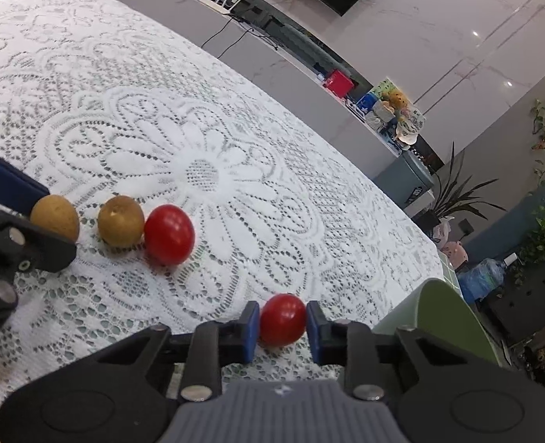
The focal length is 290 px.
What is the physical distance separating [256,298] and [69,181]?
0.140 m

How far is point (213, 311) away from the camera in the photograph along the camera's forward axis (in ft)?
0.523

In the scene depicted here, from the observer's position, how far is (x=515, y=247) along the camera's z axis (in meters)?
1.963

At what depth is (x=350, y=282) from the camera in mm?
263

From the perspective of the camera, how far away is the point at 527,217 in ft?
5.926

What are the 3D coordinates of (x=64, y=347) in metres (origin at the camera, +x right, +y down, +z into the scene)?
(-0.092, 0.053, 0.096)

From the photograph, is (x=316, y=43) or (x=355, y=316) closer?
(x=355, y=316)

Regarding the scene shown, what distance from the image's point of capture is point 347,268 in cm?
27.5

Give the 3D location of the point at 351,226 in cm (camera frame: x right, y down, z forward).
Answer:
(9.4, 0.5, 34.0)

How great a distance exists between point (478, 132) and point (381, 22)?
99.5cm

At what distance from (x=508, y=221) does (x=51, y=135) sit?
108.49 inches

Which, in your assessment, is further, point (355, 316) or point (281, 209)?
point (281, 209)

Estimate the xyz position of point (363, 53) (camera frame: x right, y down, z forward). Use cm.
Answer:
(54.0, -102.8, 152.0)

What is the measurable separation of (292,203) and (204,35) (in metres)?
1.545

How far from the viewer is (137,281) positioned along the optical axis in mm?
141

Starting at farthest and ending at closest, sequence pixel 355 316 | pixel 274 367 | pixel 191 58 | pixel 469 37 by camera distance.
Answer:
pixel 469 37 → pixel 191 58 → pixel 355 316 → pixel 274 367

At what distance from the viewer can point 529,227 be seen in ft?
6.040

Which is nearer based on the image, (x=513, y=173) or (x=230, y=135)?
(x=230, y=135)

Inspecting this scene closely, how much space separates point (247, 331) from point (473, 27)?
82.99 inches

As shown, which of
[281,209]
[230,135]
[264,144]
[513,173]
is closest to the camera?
[281,209]

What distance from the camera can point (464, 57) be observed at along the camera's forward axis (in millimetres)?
1353

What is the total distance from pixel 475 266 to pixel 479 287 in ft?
1.138

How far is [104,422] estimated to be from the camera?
40 mm
